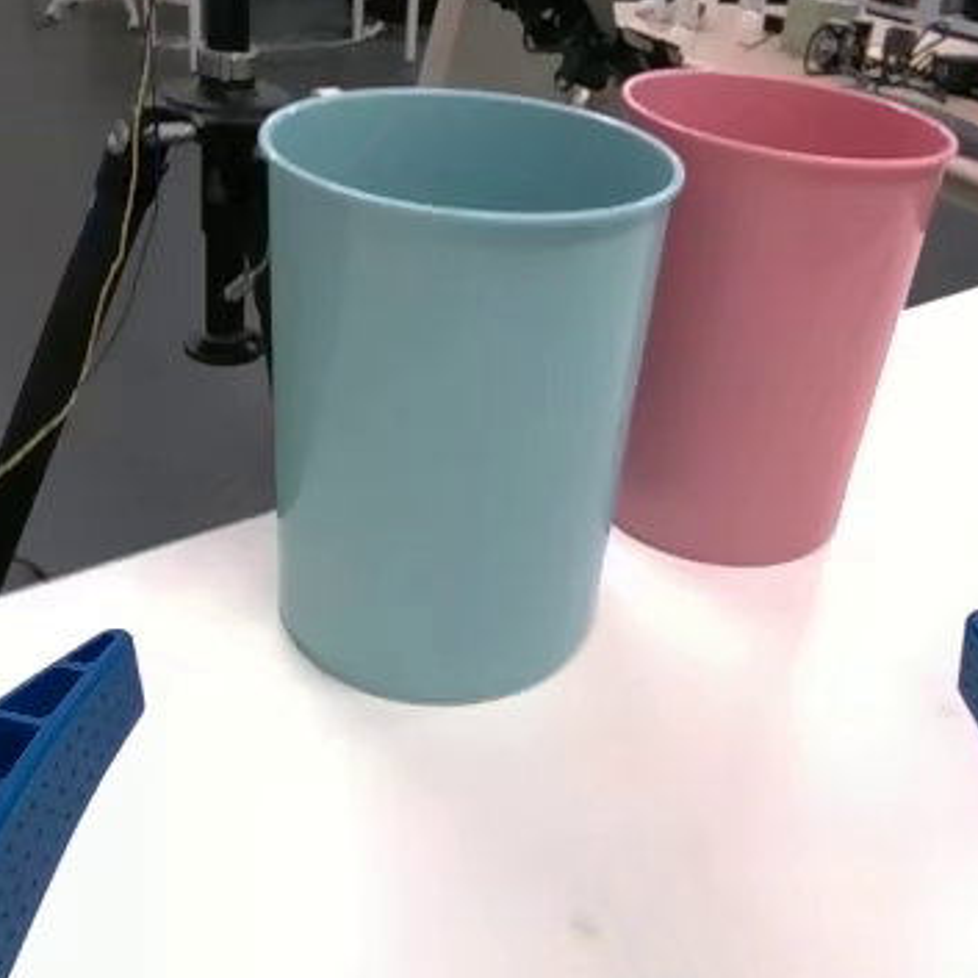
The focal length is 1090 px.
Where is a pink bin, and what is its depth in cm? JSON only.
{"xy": [788, 259], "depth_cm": 48.4}
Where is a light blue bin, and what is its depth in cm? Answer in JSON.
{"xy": [461, 336], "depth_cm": 37.4}
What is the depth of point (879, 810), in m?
0.43
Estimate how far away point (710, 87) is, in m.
0.60
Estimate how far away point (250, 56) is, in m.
0.81
